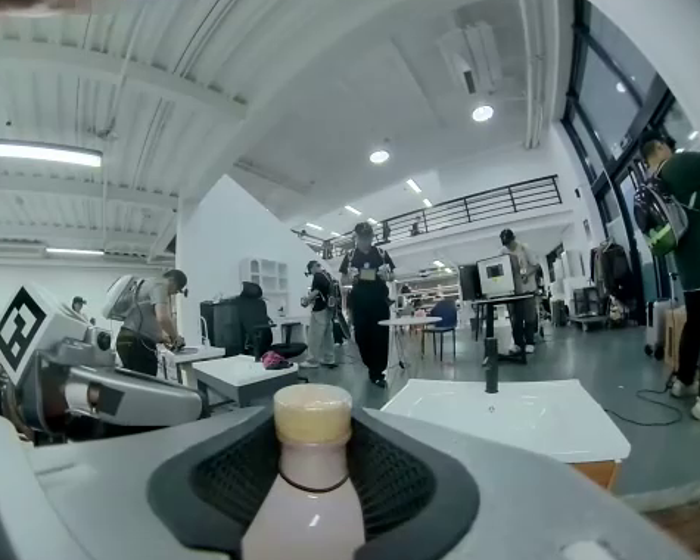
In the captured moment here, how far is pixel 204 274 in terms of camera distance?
109.20 inches

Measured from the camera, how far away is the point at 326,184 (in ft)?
24.619

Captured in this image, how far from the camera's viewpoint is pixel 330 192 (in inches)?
303.60

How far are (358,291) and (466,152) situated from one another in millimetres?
6093

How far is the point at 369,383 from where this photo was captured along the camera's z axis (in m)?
2.146

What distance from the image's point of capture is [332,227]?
8.319 metres

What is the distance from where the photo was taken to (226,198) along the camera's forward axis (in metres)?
3.479

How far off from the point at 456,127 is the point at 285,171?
16.911ft

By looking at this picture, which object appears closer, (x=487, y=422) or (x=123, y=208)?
(x=487, y=422)

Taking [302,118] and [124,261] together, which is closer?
[124,261]

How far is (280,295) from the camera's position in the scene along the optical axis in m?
4.129

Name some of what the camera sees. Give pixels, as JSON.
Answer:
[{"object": "pale pinkish bottle", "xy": [302, 529]}]

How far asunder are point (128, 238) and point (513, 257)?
5.972 meters

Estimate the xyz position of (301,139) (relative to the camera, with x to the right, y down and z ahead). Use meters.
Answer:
(-1.199, -3.815, 5.427)

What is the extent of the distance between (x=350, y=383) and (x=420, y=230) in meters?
5.655

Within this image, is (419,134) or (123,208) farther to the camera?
(419,134)

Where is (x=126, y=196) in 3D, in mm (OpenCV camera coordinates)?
(-2754, -1149, 1910)

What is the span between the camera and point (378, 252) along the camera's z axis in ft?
7.084
